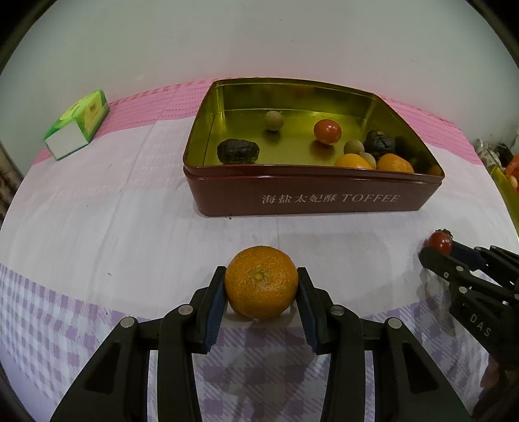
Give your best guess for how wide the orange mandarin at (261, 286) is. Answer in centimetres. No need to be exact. 4
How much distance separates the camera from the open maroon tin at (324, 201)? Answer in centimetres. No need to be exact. 14
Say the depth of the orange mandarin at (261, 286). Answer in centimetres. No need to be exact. 9
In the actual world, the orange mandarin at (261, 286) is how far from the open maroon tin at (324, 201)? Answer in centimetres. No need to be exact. 8
